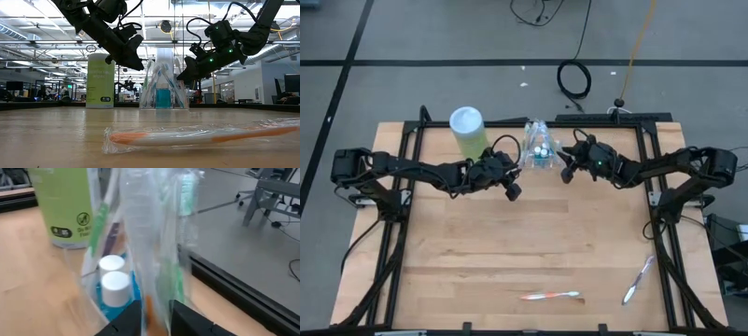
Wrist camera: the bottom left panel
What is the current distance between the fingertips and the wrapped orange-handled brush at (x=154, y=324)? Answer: approx. 1.2 centimetres
